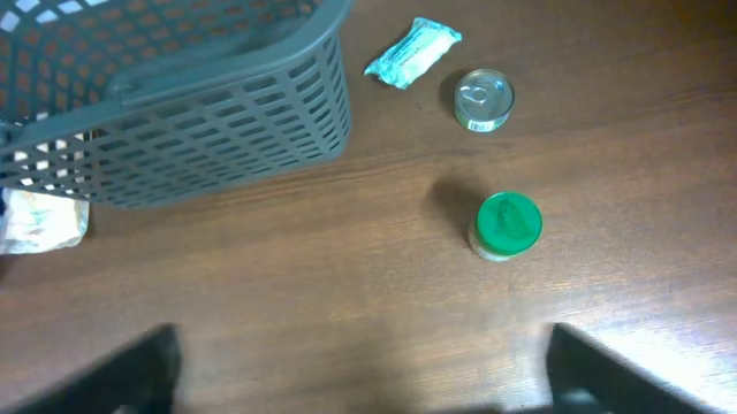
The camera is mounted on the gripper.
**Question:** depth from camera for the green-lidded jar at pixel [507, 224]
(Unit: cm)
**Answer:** 38.7

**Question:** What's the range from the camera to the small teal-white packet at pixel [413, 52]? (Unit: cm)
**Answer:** 50.6

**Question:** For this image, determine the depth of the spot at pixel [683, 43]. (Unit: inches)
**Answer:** 19.6

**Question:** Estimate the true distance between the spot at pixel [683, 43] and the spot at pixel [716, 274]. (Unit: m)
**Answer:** 0.307

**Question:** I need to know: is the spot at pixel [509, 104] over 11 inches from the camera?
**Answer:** Yes.

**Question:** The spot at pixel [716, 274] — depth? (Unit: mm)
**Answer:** 424

